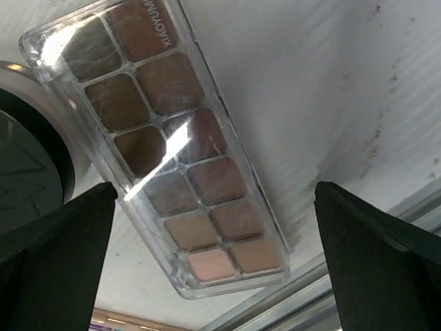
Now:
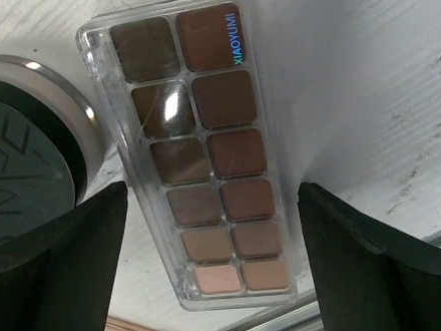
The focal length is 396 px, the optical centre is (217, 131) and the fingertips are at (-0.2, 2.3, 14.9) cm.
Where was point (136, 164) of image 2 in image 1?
[105, 158]
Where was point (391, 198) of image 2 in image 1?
[361, 161]
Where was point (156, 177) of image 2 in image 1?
[126, 168]
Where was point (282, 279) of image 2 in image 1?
[272, 258]
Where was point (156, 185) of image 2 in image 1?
[128, 176]
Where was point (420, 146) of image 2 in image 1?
[378, 104]
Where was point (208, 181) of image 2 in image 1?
[176, 167]
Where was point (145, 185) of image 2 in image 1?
[118, 177]
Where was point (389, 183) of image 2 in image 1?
[355, 146]
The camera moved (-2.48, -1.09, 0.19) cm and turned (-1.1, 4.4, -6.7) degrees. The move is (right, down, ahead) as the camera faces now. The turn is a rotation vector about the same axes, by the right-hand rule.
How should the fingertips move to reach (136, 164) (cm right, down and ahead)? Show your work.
In image 1: (105, 158)
Lens distortion: small
Corrected for the turn = (105, 158) rotated by (1.1, -4.4, 6.7) degrees = (70, 136)
Disparity in x = 70 − 136 = -66 px
Pixels from centre = 70 − 217 = -147 px
Depth = (focal length × move right − pixels from centre × move ahead) / disparity = (396 × (-2.48) − (-147) × 0.19) / (-66) = (-982.08 − (-27.93)) / (-66) = -954.15 / (-66) = 14.5 cm
Right of the camera = (x − centre x) × depth / focal length = (136 − 217) × 14.5 / 396 = -3.0 cm
Down from the camera = (y − centre y) × depth / focal length = (164 − 131) × 14.5 / 396 = 1.2 cm
Offset = (right, down, depth) − fingertips = (-3.0, 1.2, 14.5) − (-0.2, 2.3, 14.9) = (-2.8, -1.1, -0.4) cm
Is that point where the fingertips would close? maybe
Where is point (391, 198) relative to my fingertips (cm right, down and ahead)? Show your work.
In image 1: (361, 161)
Lens distortion: small
Corrected for the turn = (361, 161) rotated by (1.1, -4.4, 6.7) degrees = (323, 167)
Disparity in x = 323 − 391 = -68 px
Pixels from centre = 323 − 217 = 106 px
Depth = (focal length × move right − pixels from centre × move ahead) / disparity = (396 × (-2.48) − 106 × 0.19) / (-68) = (-982.08 − 20.14) / (-68) = -1002.22 / (-68) = 14.7 cm
Right of the camera = (x − centre x) × depth / focal length = (391 − 217) × 14.7 / 396 = 6.5 cm
Down from the camera = (y − centre y) × depth / focal length = (198 − 131) × 14.7 / 396 = 2.5 cm
Offset = (right, down, depth) − fingertips = (6.5, 2.5, 14.7) − (-0.2, 2.3, 14.9) = (6.7, 0.2, -0.2) cm
Is that point where the fingertips would close? no
